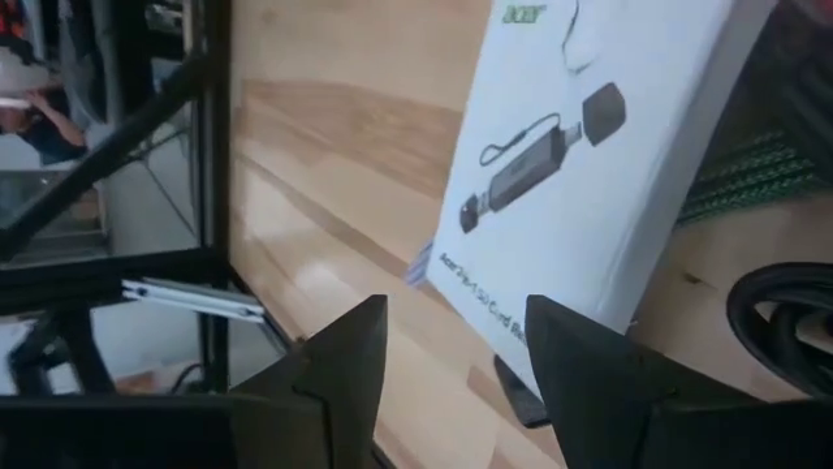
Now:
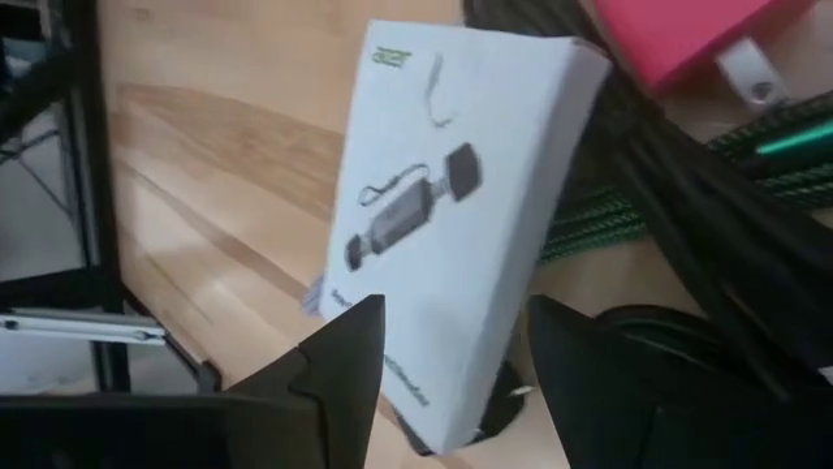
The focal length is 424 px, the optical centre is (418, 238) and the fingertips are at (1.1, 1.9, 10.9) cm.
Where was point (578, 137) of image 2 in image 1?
[743, 66]
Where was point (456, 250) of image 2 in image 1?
[590, 196]
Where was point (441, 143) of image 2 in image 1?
[578, 89]
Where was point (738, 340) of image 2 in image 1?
out of view
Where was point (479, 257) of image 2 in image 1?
[617, 200]
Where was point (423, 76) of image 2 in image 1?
[562, 24]
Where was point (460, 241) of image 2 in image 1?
[594, 186]
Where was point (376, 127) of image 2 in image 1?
[503, 84]
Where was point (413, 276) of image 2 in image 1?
[532, 234]
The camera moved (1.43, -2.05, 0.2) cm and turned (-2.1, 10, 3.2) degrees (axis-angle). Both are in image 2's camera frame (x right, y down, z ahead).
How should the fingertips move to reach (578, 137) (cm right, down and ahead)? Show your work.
In image 1: (743, 66)
Lens distortion: small
Without the rotation = (743, 66) rotated by (2.1, -10, -3.2) degrees = (633, 52)
Shift in y = 52 − 137 = -85 px
Pixels from centre = 52 − 238 = -186 px
Depth = (focal length × move down − pixels from centre × move ahead) ÷ shift = (424 × (-2.05) − (-186) × 0.2) ÷ (-85) = (-869.2 − (-37.2)) ÷ (-85) = -832 ÷ (-85) = 9.8 cm
Right of the camera = (x − centre x) × depth ÷ focal length = (578 − 418) × 9.8 ÷ 424 = 3.7 cm
Down from the camera = (y − centre y) × depth ÷ focal length = (137 − 238) × 9.8 ÷ 424 = -2.3 cm
From the fingertips = (right, down, depth) − fingertips = (3.7, -2.3, 9.8) − (1.1, 1.9, 10.9) = (2.6, -4.2, -1.1) cm
Between the fingers? no
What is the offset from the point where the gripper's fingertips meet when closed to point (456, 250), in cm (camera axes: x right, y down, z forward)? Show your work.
In image 1: (590, 196)
Lens distortion: small
Without the rotation = (590, 196) rotated by (2.1, -10, -3.2) degrees = (506, 176)
Shift in y = 176 − 250 = -74 px
Pixels from centre = 176 − 238 = -62 px
Depth = (focal length × move down − pixels from centre × move ahead) ÷ shift = (424 × (-2.05) − (-62) × 0.2) ÷ (-74) = (-869.2 − (-12.4)) ÷ (-74) = -856.8 ÷ (-74) = 11.6 cm
Right of the camera = (x − centre x) × depth ÷ focal length = (456 − 418) × 11.6 ÷ 424 = 1.0 cm
Down from the camera = (y − centre y) × depth ÷ focal length = (250 − 238) × 11.6 ÷ 424 = 0.3 cm
From the fingertips = (right, down, depth) − fingertips = (1.0, 0.3, 11.6) − (1.1, 1.9, 10.9) = (-0.1, -1.6, 0.7) cm
Between the fingers? maybe
